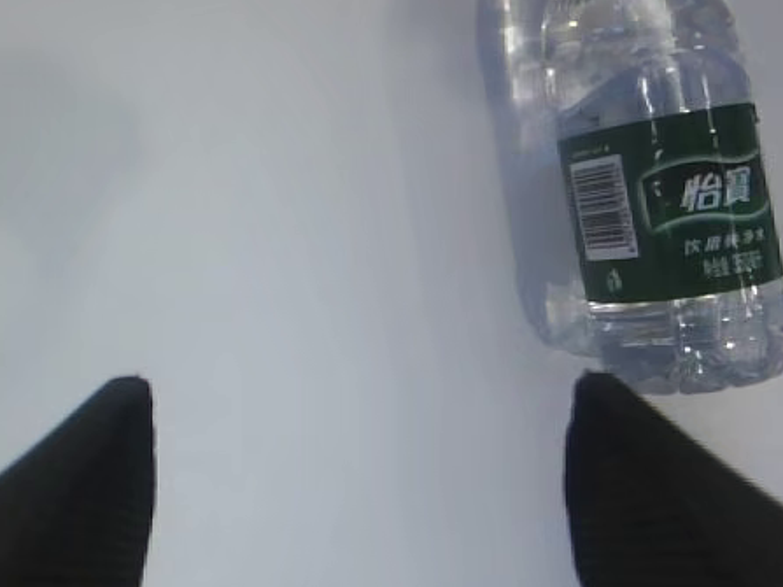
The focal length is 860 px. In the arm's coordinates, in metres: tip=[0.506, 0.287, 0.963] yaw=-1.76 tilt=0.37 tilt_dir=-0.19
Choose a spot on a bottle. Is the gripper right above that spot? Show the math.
Bottle: pixel (687, 298)
Going straight down, the gripper lands at: (352, 298)
Offset right in the picture ≈ 0.098 m
Offset up in the picture ≈ 0.006 m
Picture right, in the arm's axes = (cos(yaw), sin(yaw)) = (cos(-1.76), sin(-1.76)) = (-0.188, -0.982)
Picture up, in the arm's axes = (-sin(yaw), cos(yaw)) = (0.982, -0.188)
Move = offset right × picture right + offset up × picture up = 0.098 × (-0.188, -0.982) + 0.006 × (0.982, -0.188) = (-0.013, -0.097) m
New position = tip + move = (0.506, 0.287) + (-0.013, -0.097) = (0.493, 0.190) m
Distance to move = √((-0.013)² + (-0.097)²) = 0.098 m
Lined up (within 0.02 m)? 0.098 ≥ 0.02, so no
